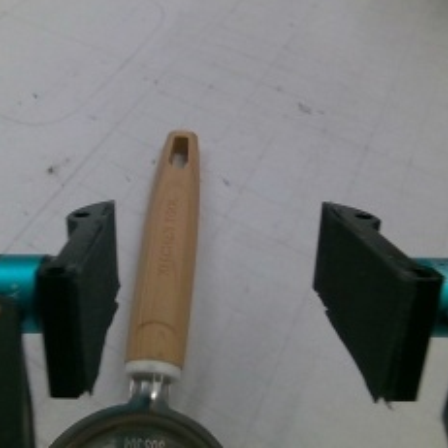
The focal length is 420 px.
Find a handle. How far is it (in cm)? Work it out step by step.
Pixel: (160, 315)
Edge pixels: (141, 250), (195, 257)
Size in the image = √((195 - 141)² + (257 - 250)²) = 54 px
Actual size ≈ 2.2 cm
Depth = focal length × actual size / size in the image = 420 × 2.2 / 54 = 17.1 cm
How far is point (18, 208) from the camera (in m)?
0.203
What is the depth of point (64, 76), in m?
0.257
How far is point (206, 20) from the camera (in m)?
0.293
